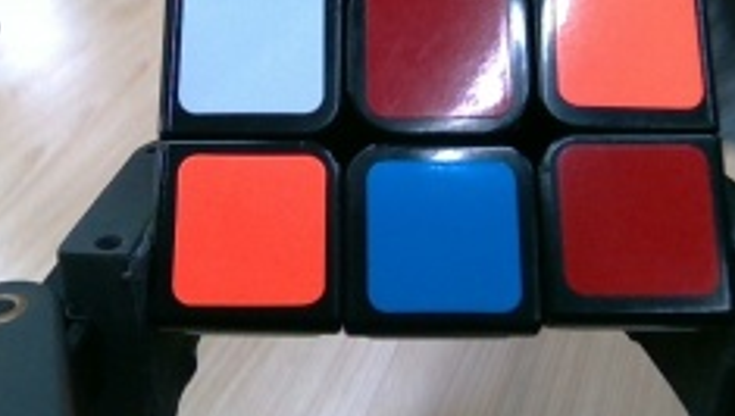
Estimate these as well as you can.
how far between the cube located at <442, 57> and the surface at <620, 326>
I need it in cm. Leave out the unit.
3.6
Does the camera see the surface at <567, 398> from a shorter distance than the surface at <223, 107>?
no
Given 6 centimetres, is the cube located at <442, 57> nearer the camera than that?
no
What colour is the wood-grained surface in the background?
The wood-grained surface is a light beige-brown.
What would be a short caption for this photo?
Close-up of a scrambled puzzle cube
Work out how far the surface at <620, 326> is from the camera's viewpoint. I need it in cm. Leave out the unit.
7.6
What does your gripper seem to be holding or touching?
A colour puzzle cube
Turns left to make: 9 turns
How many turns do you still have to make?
I still have 9 turns to make.
